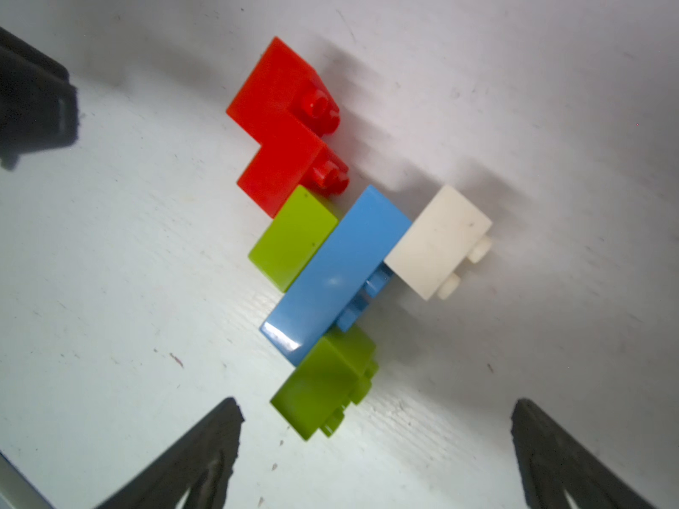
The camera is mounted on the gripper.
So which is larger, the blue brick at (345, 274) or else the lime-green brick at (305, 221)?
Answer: The blue brick
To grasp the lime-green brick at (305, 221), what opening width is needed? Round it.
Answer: 2 cm
